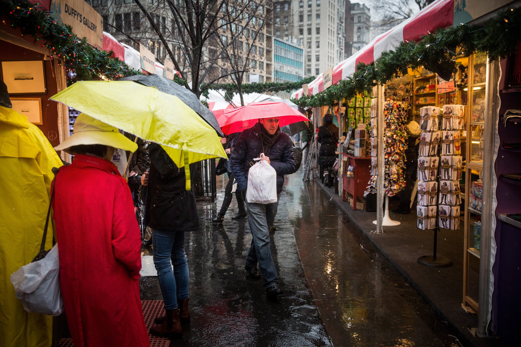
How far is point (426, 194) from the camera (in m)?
4.898
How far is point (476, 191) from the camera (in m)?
3.551
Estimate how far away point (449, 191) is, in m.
4.781
